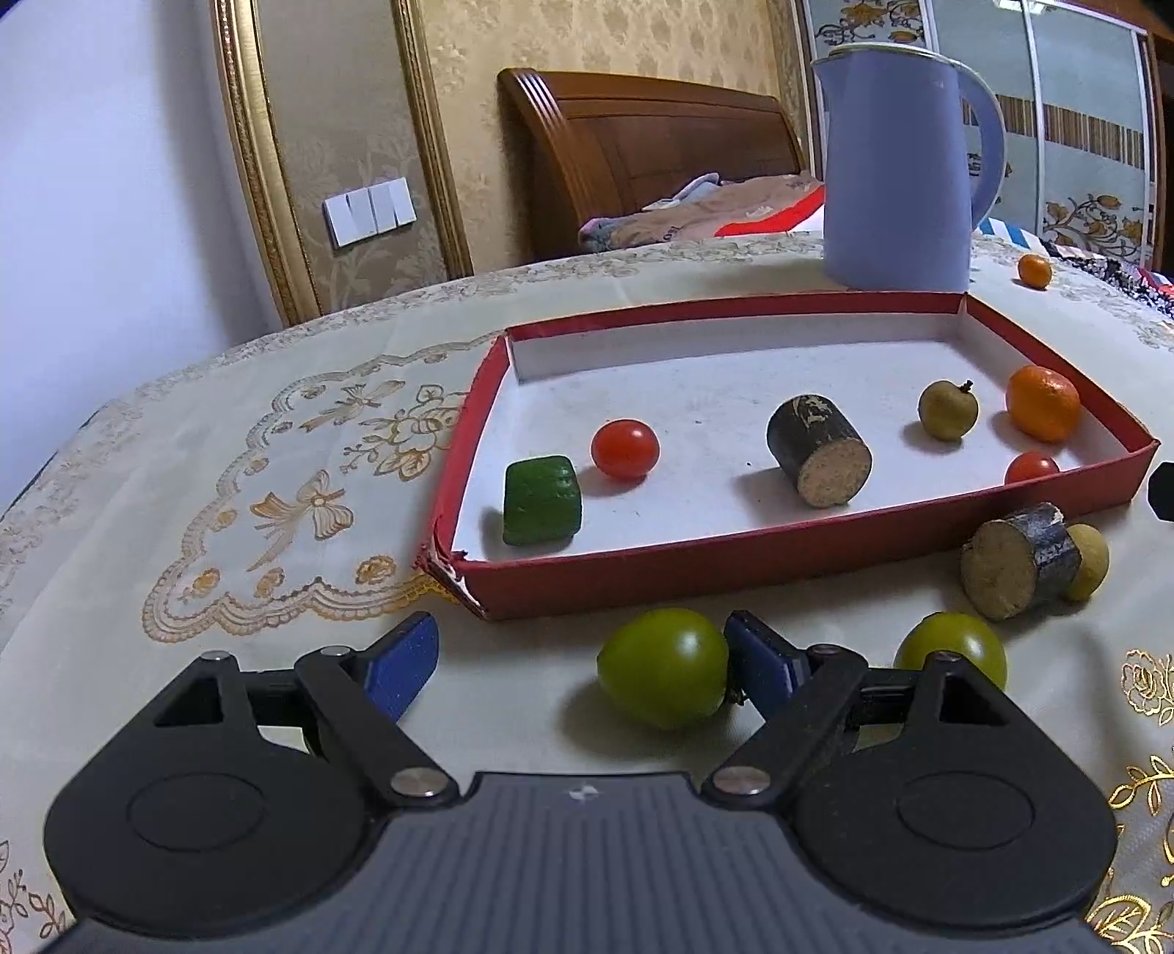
[INFO] gripper opening for the red tomato @ (625,448): 3 cm
[INFO] farther from camera (the red tomato @ (625,448) vs the blue kettle): The blue kettle
[INFO] the green tomato @ (662,667) distance from viewpoint: 12 cm
